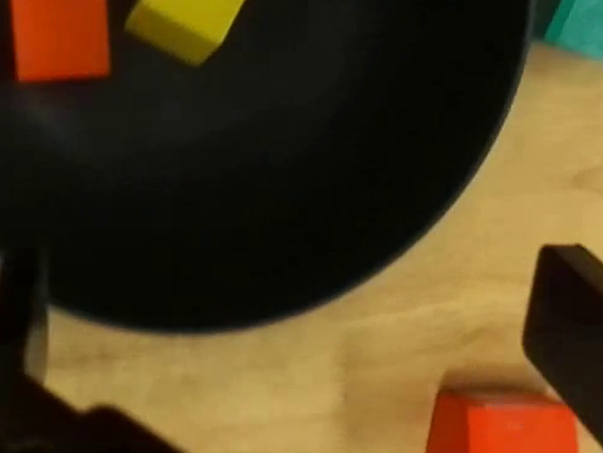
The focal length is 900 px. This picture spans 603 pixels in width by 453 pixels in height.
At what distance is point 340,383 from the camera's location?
341 millimetres

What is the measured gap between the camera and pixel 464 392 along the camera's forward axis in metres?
0.353

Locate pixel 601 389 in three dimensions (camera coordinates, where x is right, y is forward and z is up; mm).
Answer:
(45, 149, -25)

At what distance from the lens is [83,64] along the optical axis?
258 mm

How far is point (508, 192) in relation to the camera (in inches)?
13.11

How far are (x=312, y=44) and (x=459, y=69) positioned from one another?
0.053m

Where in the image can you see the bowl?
(316, 163)

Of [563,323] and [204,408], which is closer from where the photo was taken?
[563,323]

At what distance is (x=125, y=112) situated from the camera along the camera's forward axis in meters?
0.283

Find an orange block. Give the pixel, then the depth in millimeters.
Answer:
(60,22), 250 millimeters

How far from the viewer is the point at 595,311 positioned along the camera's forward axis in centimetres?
15.0

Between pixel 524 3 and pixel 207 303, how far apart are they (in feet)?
0.373

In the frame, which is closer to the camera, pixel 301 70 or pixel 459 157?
pixel 459 157

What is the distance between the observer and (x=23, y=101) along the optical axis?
268 millimetres

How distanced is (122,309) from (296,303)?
4.8cm

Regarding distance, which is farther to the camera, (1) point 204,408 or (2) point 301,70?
(1) point 204,408

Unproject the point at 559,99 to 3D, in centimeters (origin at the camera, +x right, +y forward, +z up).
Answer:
(8.6, 32.6, 4.3)

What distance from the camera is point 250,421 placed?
1.104ft

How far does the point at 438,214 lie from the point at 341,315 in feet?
0.299
